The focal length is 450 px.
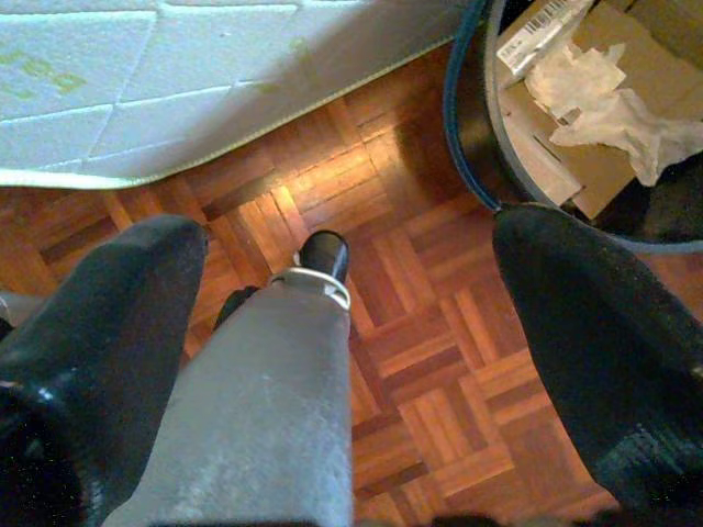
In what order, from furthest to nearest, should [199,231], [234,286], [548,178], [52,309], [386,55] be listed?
[234,286], [386,55], [548,178], [199,231], [52,309]

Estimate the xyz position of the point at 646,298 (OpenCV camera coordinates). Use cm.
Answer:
(4.3, 0.6, 6.3)

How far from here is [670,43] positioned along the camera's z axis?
37.9 cm

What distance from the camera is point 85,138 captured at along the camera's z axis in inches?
13.88

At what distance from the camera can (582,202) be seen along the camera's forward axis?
1.353 ft

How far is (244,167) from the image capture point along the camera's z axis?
0.615 m

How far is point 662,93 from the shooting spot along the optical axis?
40.3 cm

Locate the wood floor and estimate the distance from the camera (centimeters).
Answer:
[428, 329], 64.7 centimeters

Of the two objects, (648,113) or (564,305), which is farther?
(648,113)

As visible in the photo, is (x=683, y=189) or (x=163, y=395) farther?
(x=683, y=189)

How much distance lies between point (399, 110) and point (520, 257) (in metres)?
0.545

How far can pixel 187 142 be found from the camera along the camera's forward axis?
48.6 cm

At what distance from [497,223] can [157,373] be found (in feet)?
0.255

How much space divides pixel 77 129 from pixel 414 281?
44.8 centimetres

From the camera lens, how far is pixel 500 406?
2.150ft

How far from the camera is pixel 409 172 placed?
613mm

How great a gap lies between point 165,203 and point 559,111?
50.7cm

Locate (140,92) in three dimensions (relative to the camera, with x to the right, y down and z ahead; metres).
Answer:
(-0.149, -0.117, 0.314)
